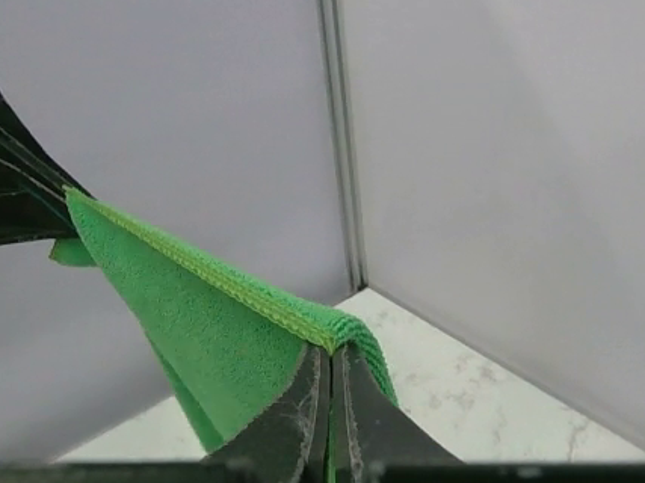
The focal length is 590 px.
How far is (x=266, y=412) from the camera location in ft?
0.321

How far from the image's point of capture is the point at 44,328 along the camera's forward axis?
86.2 cm

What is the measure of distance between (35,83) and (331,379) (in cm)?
76.1

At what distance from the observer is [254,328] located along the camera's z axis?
18.2 cm

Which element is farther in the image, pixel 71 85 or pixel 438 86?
pixel 438 86

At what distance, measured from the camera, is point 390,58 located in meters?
0.901

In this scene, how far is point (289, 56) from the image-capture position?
0.949 metres

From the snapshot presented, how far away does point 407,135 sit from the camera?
93.0 cm

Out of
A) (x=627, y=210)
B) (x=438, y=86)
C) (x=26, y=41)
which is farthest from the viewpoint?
(x=438, y=86)

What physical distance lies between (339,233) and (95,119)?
0.499 m

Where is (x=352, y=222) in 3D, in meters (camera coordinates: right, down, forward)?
(0.058, -0.035, 1.128)

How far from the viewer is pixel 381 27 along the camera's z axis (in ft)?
2.930

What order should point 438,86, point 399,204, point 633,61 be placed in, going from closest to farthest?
point 633,61 → point 438,86 → point 399,204

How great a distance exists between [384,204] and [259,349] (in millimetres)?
876

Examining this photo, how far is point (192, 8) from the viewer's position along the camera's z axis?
834 mm

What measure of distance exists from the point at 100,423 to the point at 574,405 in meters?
0.744

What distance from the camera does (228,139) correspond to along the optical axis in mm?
938

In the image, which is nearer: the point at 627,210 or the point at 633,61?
the point at 633,61

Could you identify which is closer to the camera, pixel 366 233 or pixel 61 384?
pixel 61 384

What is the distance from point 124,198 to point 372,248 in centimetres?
46.4

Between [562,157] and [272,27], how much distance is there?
1.555 feet

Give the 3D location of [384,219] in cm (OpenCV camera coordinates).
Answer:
(11.1, -3.8, 105.8)

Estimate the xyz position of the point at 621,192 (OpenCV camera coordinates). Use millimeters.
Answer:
(343, -56, 667)
